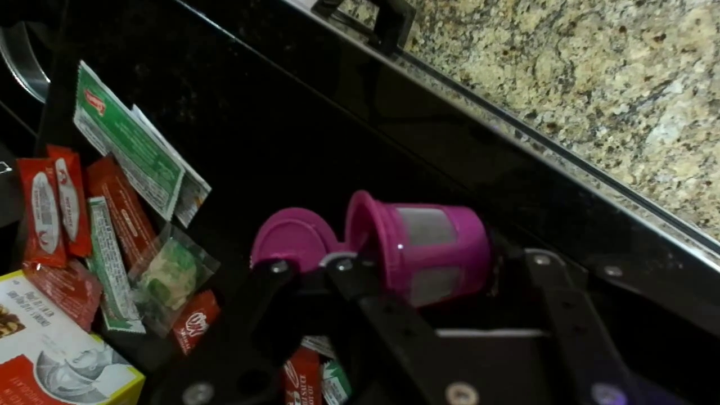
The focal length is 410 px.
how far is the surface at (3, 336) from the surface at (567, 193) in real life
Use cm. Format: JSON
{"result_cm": 34.1}
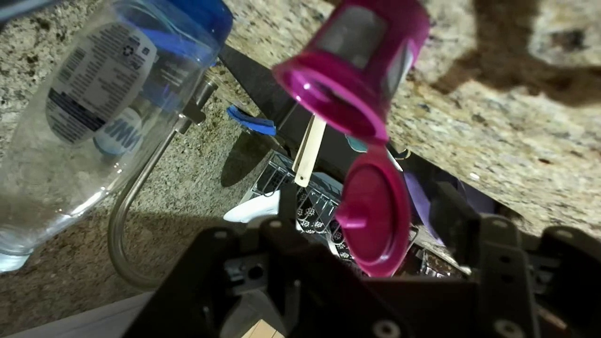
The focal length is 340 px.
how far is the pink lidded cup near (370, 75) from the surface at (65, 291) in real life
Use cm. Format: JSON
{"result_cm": 82.2}
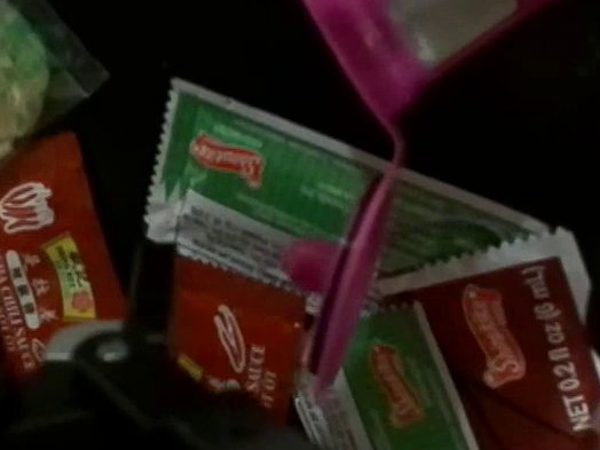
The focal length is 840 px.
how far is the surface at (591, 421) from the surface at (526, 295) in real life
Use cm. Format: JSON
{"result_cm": 3.0}
